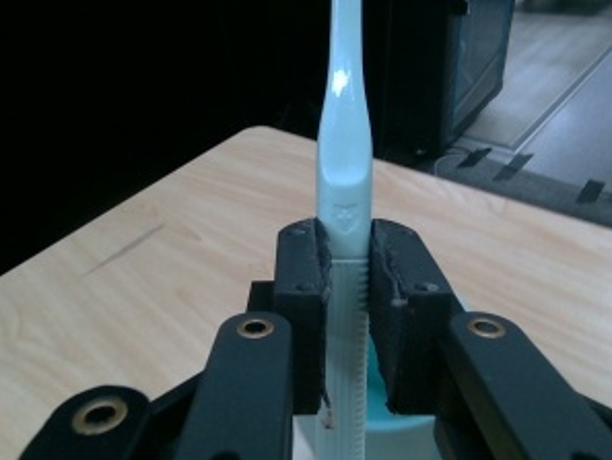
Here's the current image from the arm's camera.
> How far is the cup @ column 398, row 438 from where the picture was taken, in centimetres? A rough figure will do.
About 17cm from the camera.
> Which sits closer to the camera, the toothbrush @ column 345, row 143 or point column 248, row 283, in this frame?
That would be the toothbrush @ column 345, row 143.
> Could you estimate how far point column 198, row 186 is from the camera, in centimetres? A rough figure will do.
That's 49cm.
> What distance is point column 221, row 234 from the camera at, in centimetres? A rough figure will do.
Around 42cm.
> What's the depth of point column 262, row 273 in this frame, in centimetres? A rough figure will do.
37cm.
